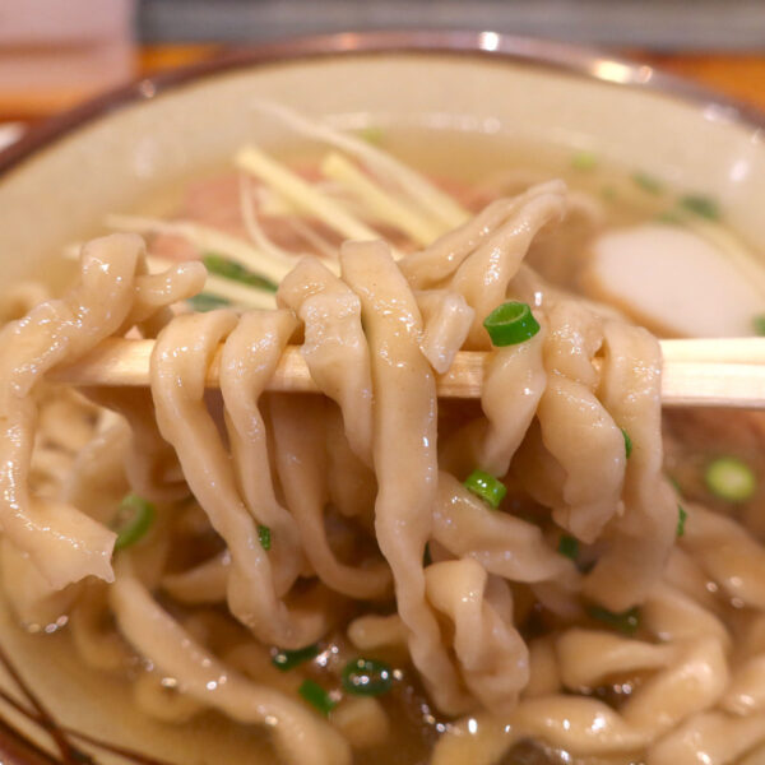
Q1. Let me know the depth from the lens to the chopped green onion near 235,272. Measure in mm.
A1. 239 millimeters

